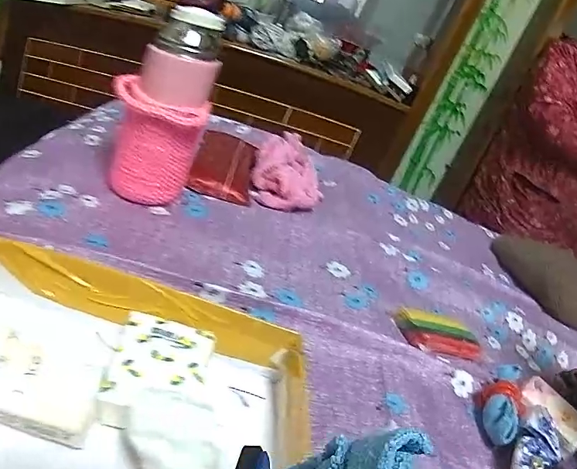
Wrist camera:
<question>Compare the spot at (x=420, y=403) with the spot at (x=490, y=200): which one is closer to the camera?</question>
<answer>the spot at (x=420, y=403)</answer>
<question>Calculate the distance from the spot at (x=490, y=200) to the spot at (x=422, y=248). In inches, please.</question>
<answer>29.3 in</answer>
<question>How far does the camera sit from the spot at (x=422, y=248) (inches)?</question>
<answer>23.5 in</answer>
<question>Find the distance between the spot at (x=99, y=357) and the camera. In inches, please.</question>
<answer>9.7 in</answer>
